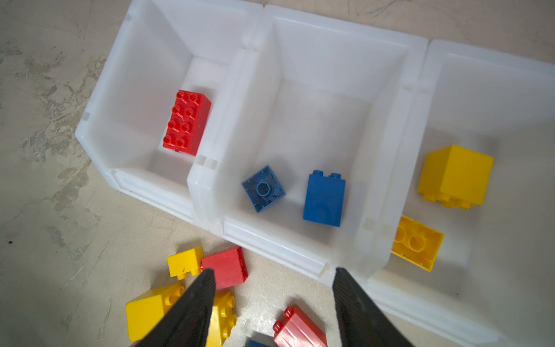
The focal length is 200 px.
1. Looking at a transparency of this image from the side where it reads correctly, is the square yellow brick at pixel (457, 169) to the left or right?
right
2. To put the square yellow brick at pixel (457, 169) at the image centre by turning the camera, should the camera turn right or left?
right
